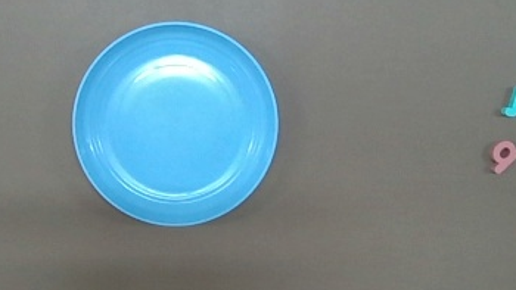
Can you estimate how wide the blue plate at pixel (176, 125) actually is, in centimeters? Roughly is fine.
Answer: I'd estimate 20cm.
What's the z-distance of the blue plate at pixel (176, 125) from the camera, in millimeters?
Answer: Depth: 567mm.
